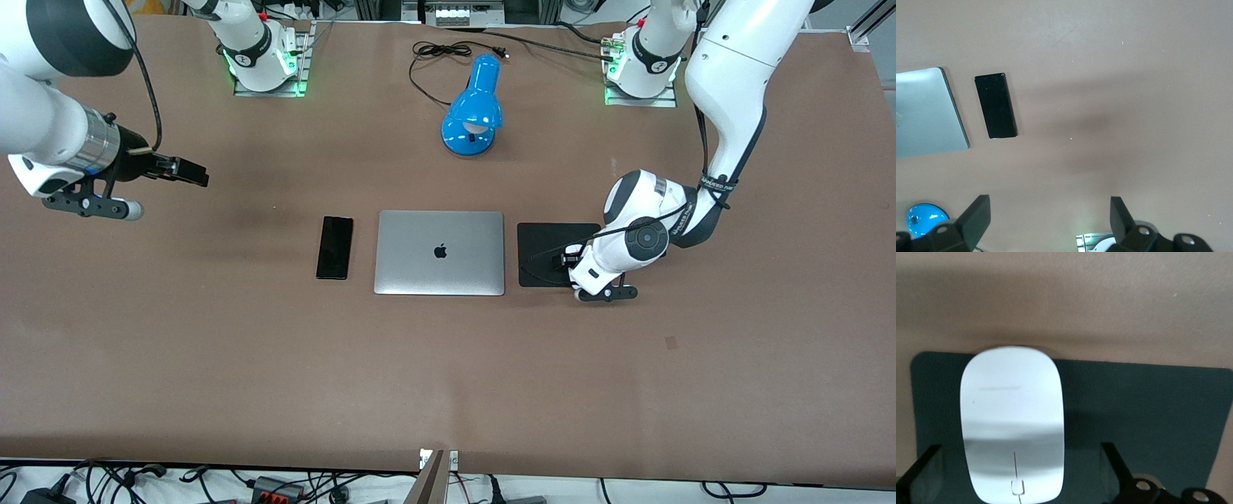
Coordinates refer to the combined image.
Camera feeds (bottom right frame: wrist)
### From the tips of the fingers, how far is it to the white mouse at <1013, 420> in cm? Answer in a sentence.
Right now, the white mouse at <1013, 420> is 2.4 centimetres from the gripper tips.

